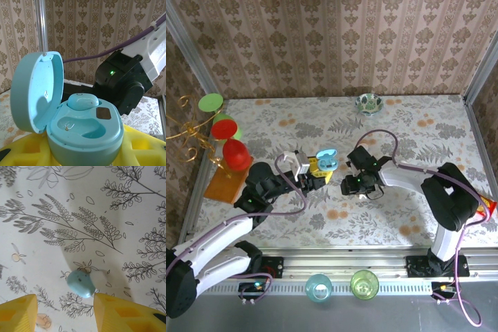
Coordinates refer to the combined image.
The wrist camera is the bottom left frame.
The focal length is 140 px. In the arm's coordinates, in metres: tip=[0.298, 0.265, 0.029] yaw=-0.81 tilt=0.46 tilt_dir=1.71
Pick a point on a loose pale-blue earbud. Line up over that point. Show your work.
Loose pale-blue earbud: pixel (81, 283)
Going straight down, the gripper lands at: (71, 292)
Error right in the image ≈ 0.008 m
Error up in the image ≈ 0.009 m
Image right, in the arm's axes = (cos(yaw), sin(yaw)) = (cos(-0.81), sin(-0.81)) = (0.689, -0.724)
Image up, in the arm's axes = (-sin(yaw), cos(yaw)) = (0.724, 0.689)
Move = error right × image right + error up × image up = 0.008 × (0.689, -0.724) + 0.009 × (0.724, 0.689) = (0.012, 0.000) m
Goal = tip + move = (0.298, 0.265) + (0.012, 0.000) = (0.310, 0.265) m
Distance to move = √(0.012² + 0.000²) = 0.012 m
Lined up before moving (within 0.02 m)? 0.012 < 0.02, so yes
